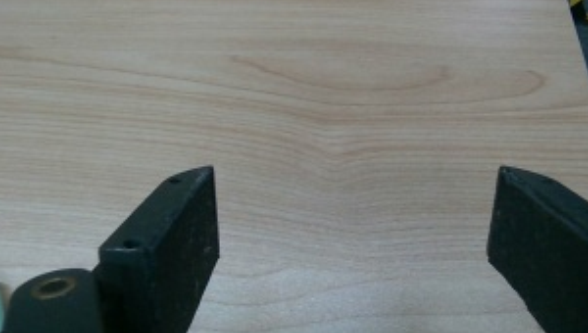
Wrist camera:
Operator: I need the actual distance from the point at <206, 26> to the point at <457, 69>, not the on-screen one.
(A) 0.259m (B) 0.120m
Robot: (B) 0.120m
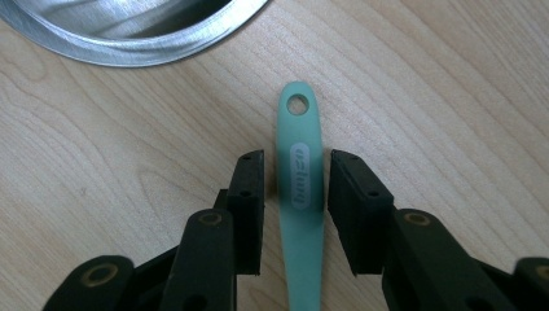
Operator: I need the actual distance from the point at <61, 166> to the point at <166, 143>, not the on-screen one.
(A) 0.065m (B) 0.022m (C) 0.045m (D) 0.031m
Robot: (C) 0.045m
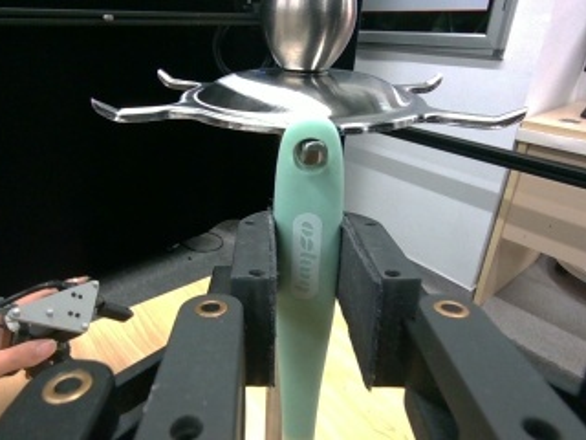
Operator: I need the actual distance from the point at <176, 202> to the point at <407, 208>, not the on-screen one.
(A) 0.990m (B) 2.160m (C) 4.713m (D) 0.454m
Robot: (A) 0.990m
